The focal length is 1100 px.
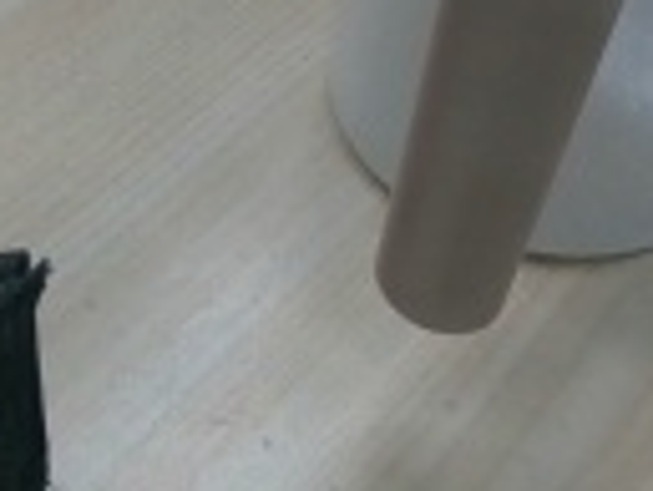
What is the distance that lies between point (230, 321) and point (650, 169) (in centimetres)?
7.0

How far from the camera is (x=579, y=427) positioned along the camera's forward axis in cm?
16.7

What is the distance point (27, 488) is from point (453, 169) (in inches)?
2.37

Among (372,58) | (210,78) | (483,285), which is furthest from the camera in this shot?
(210,78)

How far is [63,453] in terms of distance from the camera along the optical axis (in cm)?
15.5

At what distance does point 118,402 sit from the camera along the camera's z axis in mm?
161

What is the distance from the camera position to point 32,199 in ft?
0.598

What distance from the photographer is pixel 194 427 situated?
0.526ft

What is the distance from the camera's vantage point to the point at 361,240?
0.185 m

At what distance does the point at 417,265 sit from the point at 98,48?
94mm

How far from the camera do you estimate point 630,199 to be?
0.574ft

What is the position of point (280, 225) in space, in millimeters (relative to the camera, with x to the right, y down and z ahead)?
(-8, -3, 185)

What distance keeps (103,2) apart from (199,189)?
51mm

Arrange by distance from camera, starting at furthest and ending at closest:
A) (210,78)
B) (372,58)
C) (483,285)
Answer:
(210,78) > (372,58) > (483,285)

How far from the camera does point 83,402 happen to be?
16.0 cm

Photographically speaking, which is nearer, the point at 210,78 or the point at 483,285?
the point at 483,285

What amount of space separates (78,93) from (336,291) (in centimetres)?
6.1

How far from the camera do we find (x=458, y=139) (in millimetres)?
125

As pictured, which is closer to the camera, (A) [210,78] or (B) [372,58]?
(B) [372,58]

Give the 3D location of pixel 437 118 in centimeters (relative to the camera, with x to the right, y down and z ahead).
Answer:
(1.3, -1.4, 12.6)

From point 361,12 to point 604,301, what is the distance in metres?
0.062

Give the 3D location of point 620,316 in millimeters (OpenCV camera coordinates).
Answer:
(48, 12, 180)
